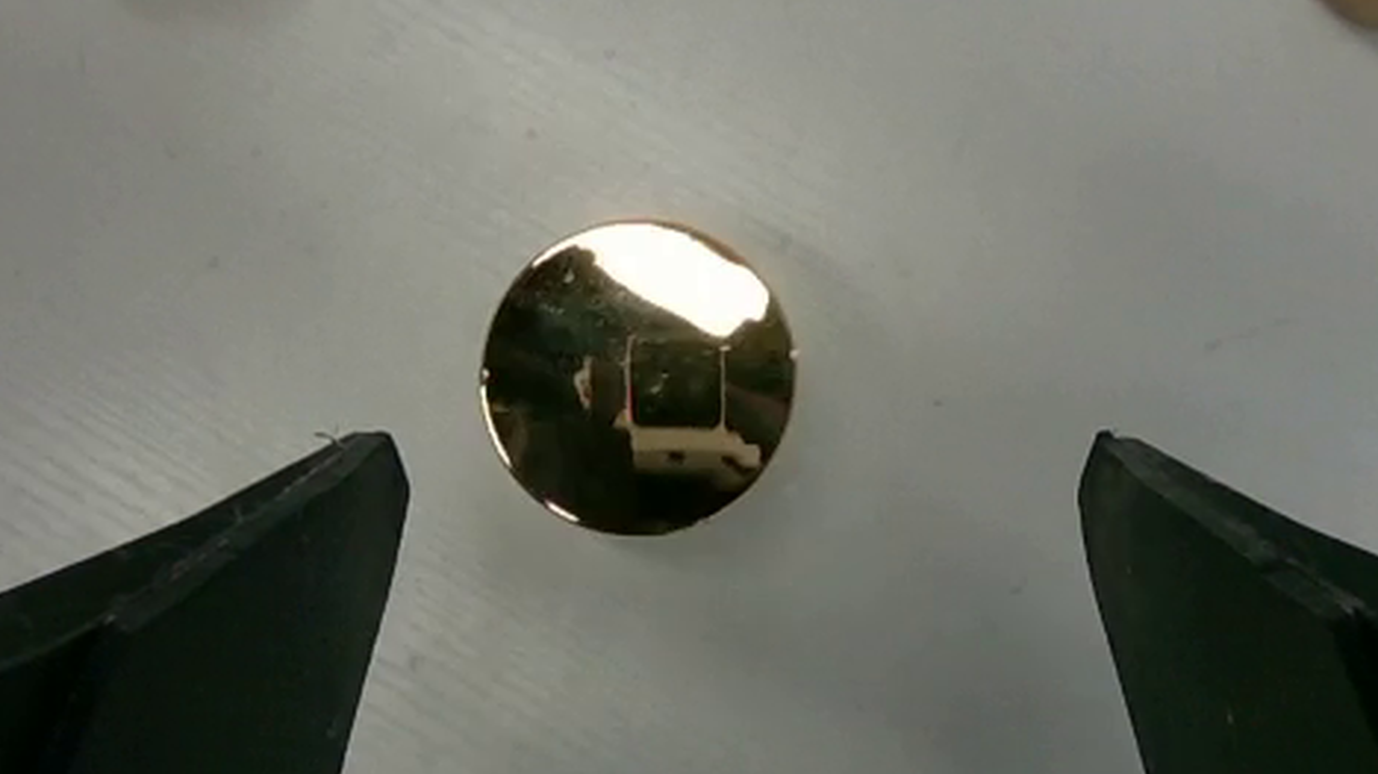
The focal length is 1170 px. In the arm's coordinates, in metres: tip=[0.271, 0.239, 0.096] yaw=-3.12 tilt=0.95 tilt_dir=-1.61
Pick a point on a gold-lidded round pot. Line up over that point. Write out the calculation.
Gold-lidded round pot: pixel (640, 378)
Spot straight below the gripper: (717, 446)
Error right in the picture ≈ -0.013 m
Error up in the picture ≈ 0.011 m
Picture right, in the arm's axes = (cos(yaw), sin(yaw)) = (cos(-3.12), sin(-3.12)) = (-1.000, -0.022)
Picture up, in the arm's axes = (-sin(yaw), cos(yaw)) = (0.022, -1.000)
Move = error right * picture right + error up * picture up = -0.013 * (-1.000, -0.022) + 0.011 * (0.022, -1.000) = (0.013, -0.011) m
Goal = tip + move = (0.271, 0.239) + (0.013, -0.011) = (0.284, 0.228) m
Length of the move = sqrt(0.013^2 + (-0.011)^2) = 0.017 m
Lined up already (within 0.02 m)? 0.017 < 0.02, so yes
